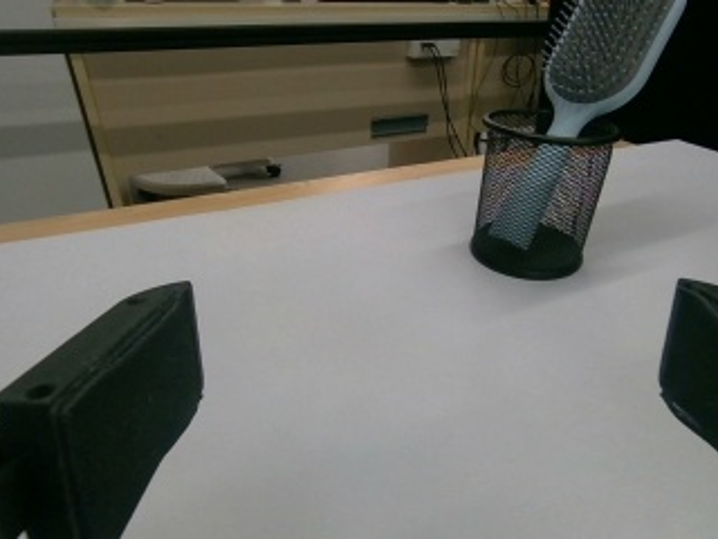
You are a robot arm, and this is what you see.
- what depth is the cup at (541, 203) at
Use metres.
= 0.310
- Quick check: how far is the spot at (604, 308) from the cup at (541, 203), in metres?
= 0.078
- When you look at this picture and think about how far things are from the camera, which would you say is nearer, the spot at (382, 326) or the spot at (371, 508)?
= spot at (371, 508)
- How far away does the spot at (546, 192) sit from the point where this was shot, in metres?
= 0.305
